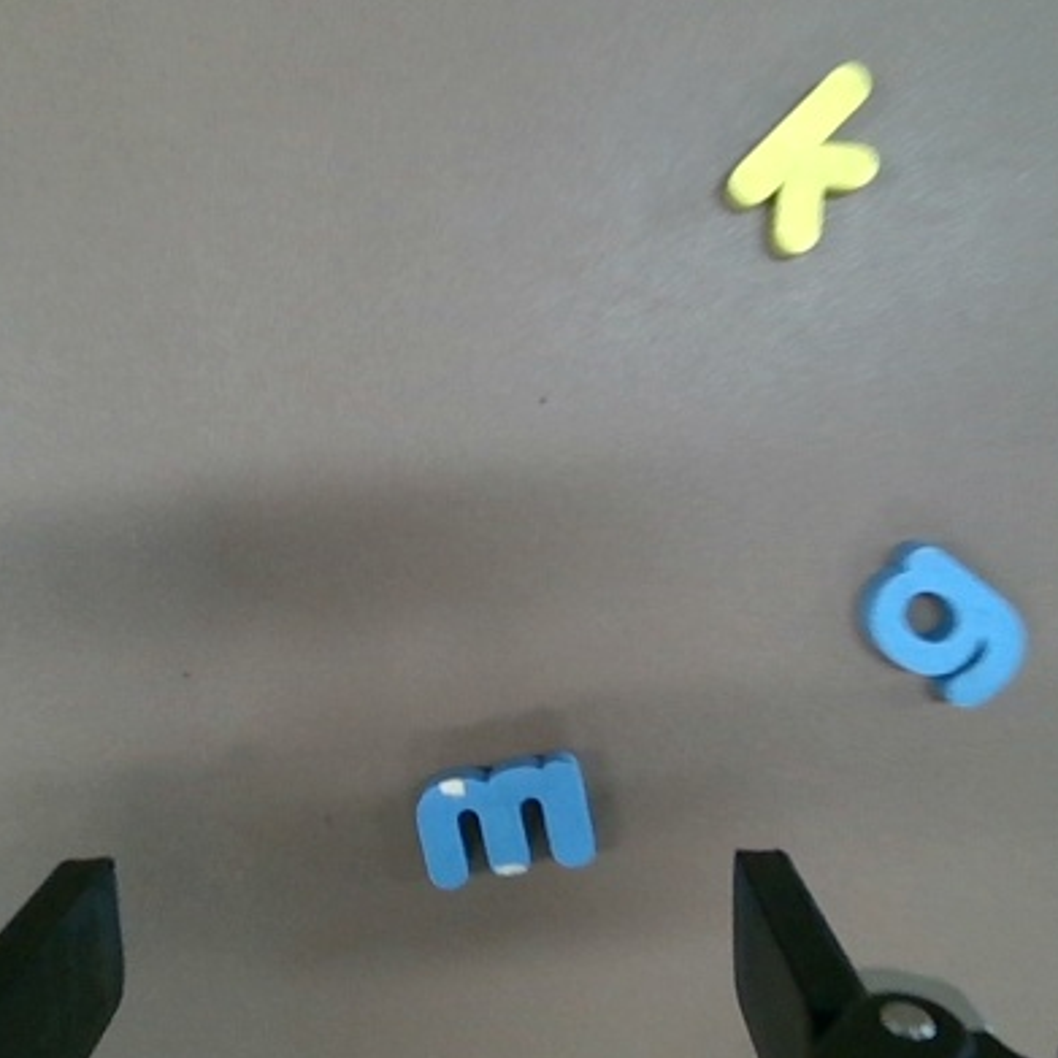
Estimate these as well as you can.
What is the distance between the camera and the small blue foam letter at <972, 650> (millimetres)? I'd estimate 215 millimetres.
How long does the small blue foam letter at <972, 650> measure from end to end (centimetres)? I'd guess 3.4 centimetres.
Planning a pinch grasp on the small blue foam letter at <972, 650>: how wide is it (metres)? I'd say 0.024 metres.
